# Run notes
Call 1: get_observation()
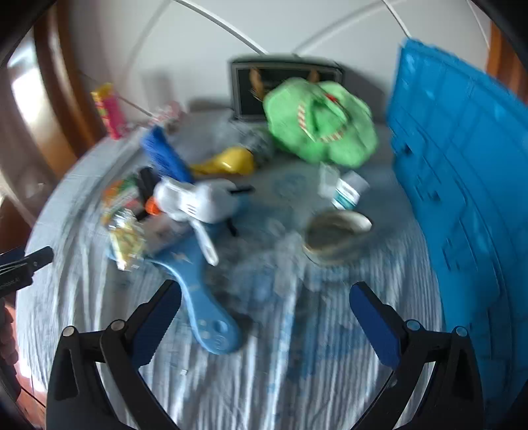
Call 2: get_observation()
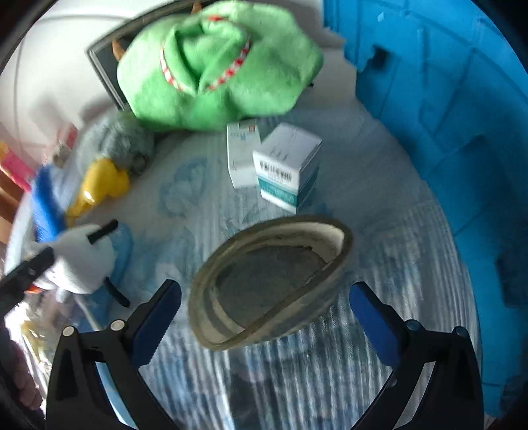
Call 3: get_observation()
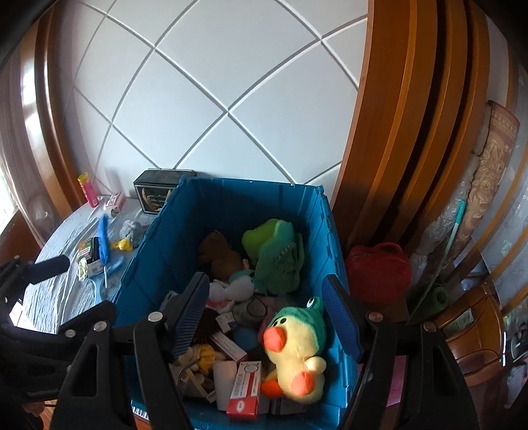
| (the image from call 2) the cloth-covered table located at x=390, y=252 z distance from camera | 5.8 inches |
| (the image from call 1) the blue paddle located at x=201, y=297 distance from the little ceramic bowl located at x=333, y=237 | 8.1 inches |
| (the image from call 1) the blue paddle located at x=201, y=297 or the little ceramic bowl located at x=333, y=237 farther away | the little ceramic bowl |
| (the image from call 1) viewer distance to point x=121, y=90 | 18.7 inches |
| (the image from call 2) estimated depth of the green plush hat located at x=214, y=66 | 5.3 inches |
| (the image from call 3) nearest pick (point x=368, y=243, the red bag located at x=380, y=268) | the red bag located at x=380, y=268 |
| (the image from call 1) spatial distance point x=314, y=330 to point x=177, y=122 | 22.6 inches |
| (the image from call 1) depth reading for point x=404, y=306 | 8.8 inches |
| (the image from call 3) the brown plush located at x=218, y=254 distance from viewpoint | 23.7 inches |
